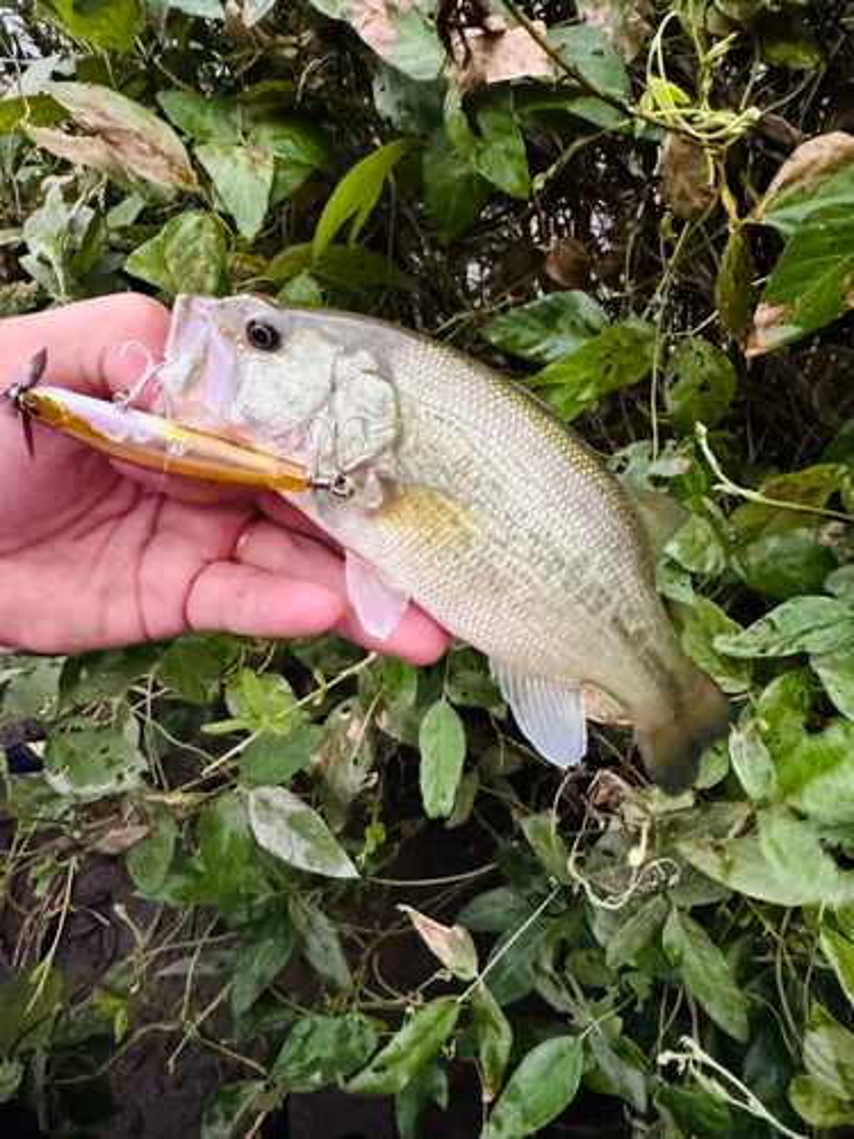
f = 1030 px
camera to point x=388, y=595 distance pls
A. 14.2 inches B. 7.5 inches
=> A.
How far is point x=342, y=511 beyond point x=791, y=764 as seen from the camera?
A. 1.7 inches B. 4.8 inches C. 2.8 inches
=> C.
Is the separation between the dried brown leaf @ x=128, y=133 and the camera under 5 inches?
A. Yes B. No
=> B.
depth of point x=58, y=486
A. 9.4 inches B. 14.6 inches C. 22.5 inches
=> B.
Determine the distance from the dried brown leaf @ x=128, y=133 to point x=58, y=486.
A. 4.8 inches B. 10.4 inches C. 2.2 inches
=> A.
